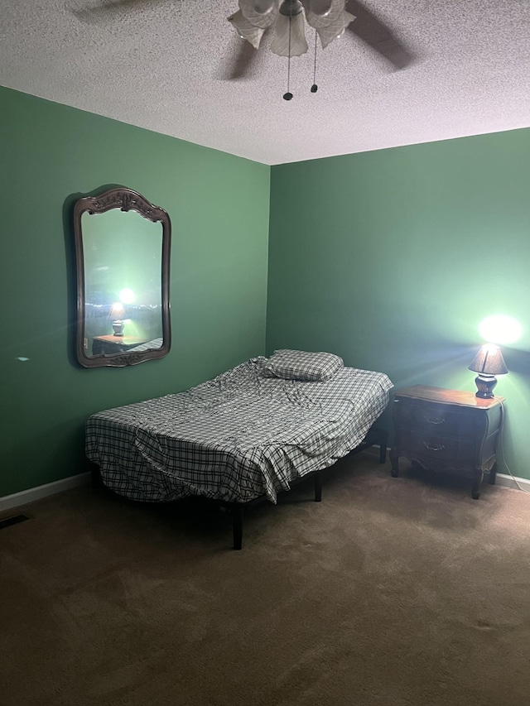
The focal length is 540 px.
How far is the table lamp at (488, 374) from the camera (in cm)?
356.2
